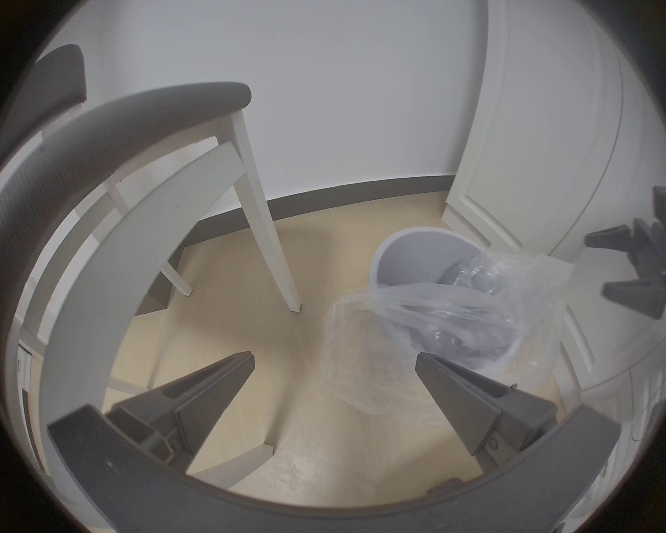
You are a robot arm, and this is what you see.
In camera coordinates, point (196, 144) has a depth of 15.2 inches.
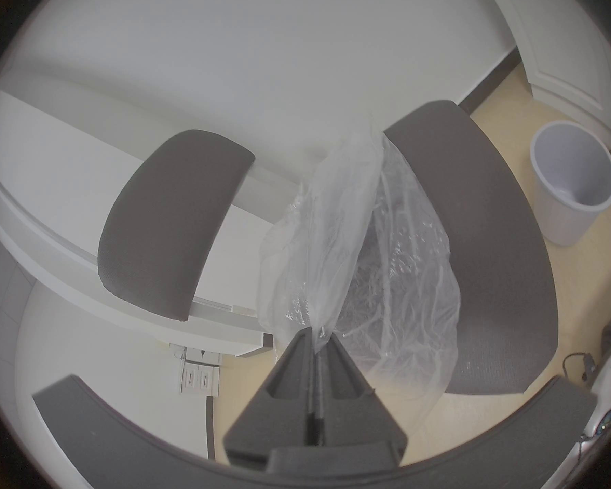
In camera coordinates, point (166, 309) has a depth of 8.7 inches.
